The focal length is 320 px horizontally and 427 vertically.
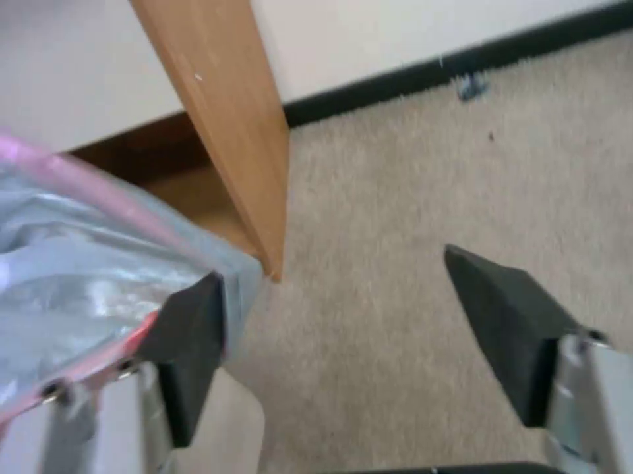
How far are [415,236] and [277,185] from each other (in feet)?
0.89

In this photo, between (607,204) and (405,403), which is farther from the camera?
(607,204)

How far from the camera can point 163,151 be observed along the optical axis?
2.491ft

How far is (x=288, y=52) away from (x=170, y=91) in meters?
0.38

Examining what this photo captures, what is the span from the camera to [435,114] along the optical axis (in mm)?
695

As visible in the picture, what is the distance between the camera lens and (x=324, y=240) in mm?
605

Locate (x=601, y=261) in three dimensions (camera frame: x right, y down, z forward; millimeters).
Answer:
(424, 25, 475)

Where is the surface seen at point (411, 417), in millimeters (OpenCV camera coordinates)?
(125, 178, 425)

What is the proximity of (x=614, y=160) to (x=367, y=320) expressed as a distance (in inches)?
18.65

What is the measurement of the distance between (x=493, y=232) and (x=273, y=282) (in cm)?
38.6

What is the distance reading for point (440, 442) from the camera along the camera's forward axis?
40.4 centimetres

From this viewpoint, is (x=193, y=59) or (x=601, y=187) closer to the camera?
(x=193, y=59)

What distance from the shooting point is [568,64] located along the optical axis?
67.3 centimetres

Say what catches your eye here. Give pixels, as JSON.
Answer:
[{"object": "bag", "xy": [86, 263]}]

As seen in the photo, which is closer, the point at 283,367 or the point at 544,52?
the point at 283,367

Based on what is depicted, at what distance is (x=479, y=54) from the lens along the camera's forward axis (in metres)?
0.70

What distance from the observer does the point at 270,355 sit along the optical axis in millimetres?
515

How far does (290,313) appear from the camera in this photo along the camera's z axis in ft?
1.80
